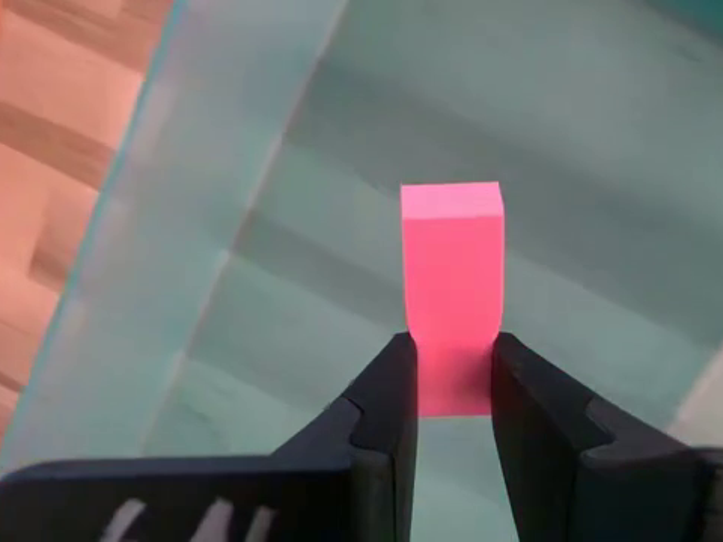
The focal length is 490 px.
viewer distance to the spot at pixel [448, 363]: 9.9 cm
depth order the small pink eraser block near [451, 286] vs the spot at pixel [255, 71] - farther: the spot at pixel [255, 71]
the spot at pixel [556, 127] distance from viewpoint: 15.3 cm
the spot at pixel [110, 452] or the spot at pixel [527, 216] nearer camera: the spot at pixel [527, 216]
